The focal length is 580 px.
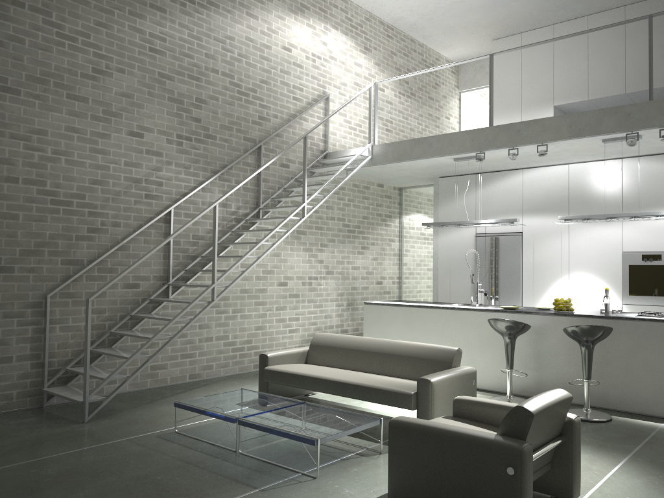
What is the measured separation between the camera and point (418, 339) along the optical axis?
296 inches

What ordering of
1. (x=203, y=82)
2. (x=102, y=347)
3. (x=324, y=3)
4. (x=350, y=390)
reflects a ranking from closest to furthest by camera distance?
(x=350, y=390), (x=102, y=347), (x=203, y=82), (x=324, y=3)

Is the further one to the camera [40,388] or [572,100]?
[572,100]

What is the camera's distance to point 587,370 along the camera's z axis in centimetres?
568

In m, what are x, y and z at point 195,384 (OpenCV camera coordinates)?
(-1.66, 1.66, 7.01)

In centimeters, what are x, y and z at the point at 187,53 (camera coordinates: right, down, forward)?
(-181, -245, 721)

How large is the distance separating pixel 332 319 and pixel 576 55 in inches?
253

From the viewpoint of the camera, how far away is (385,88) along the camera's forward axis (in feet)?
34.5

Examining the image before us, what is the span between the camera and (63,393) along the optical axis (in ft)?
18.2

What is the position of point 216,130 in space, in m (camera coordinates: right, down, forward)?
(-1.52, -1.55, 7.54)

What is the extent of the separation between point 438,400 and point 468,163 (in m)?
4.47

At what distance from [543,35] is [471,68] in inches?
79.4

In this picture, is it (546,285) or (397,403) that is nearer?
(397,403)

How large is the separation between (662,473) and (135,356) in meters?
4.56

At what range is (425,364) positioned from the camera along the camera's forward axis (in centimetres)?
546

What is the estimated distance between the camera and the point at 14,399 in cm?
561

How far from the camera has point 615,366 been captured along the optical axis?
5.97m

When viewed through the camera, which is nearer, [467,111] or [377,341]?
[377,341]

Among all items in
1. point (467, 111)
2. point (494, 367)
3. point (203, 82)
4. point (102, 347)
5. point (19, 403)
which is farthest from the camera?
point (467, 111)

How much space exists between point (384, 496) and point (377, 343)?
2.37 m

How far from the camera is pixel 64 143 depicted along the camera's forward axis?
6.02 m

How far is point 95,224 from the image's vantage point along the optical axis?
627 cm

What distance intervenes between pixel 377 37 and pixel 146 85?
16.5 feet
